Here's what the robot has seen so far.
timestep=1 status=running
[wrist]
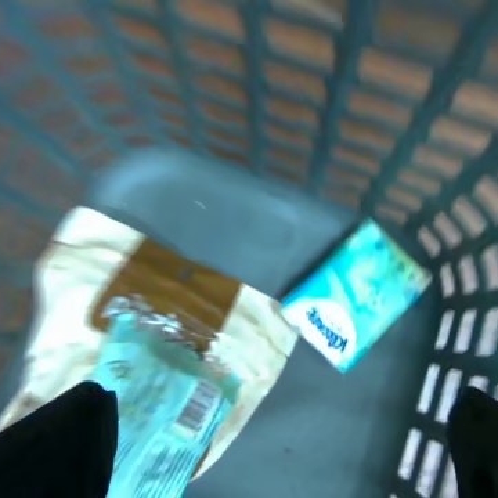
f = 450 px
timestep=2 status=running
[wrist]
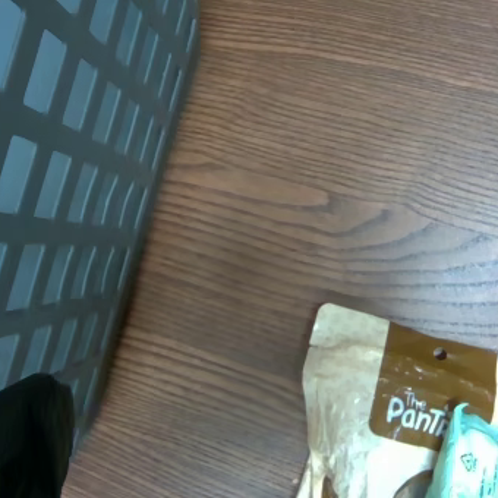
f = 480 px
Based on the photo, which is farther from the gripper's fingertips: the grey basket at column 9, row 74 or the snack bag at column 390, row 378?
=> snack bag
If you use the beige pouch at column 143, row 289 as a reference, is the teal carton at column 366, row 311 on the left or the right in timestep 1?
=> right
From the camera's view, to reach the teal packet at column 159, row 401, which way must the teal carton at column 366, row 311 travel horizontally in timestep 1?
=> left
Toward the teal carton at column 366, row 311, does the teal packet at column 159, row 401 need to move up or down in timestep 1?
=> up
